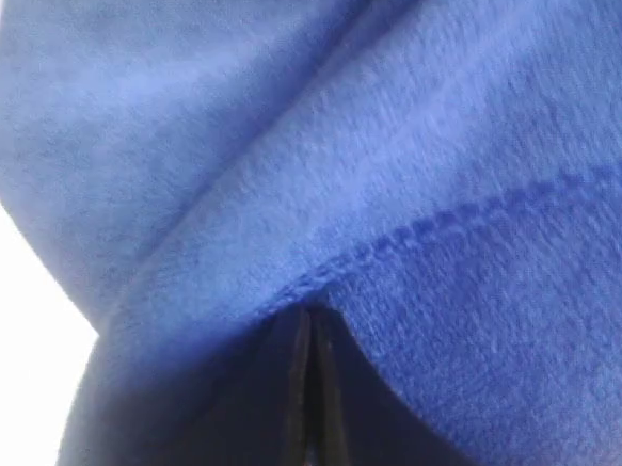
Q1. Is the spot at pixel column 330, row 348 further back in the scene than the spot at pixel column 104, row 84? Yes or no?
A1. No

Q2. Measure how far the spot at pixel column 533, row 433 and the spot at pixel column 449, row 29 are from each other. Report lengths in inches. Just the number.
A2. 3.2

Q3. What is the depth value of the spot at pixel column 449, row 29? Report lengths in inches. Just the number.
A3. 4.0

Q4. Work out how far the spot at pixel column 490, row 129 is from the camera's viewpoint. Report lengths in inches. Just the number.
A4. 4.2

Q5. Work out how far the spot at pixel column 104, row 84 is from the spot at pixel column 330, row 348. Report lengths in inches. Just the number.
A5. 3.4

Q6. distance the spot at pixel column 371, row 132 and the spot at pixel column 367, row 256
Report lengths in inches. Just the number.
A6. 1.0

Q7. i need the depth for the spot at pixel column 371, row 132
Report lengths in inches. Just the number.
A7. 4.1

